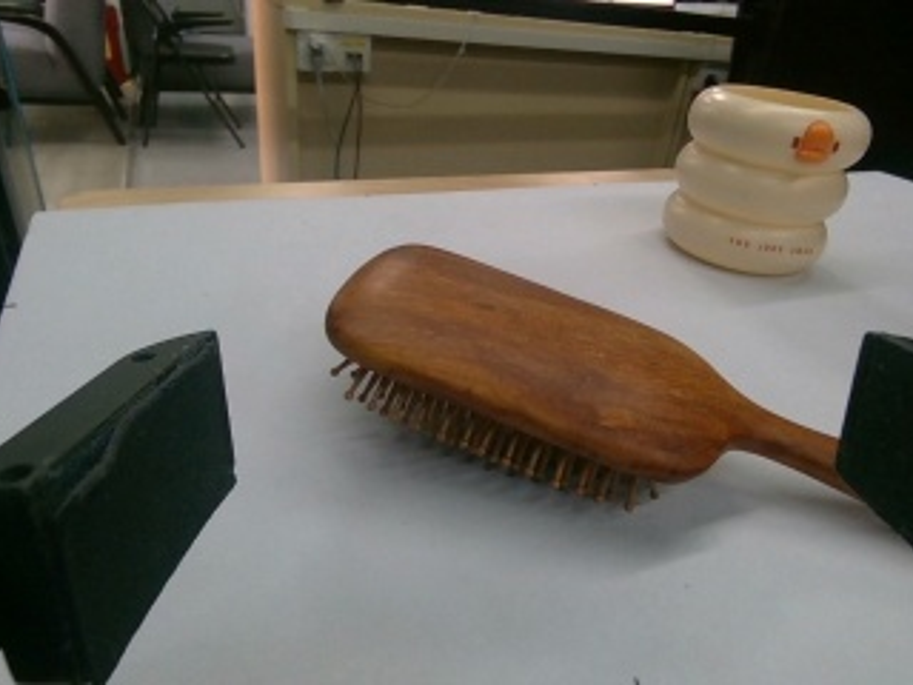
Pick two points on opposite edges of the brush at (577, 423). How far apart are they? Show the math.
True span ≈ 6.4 cm
Edges: (554, 486), (618, 315)
Span in pixels = √((618 − 554)² + (486 − 315)²) = 183 px
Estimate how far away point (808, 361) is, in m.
0.300
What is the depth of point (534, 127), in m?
1.743
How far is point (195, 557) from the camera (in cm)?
16.7
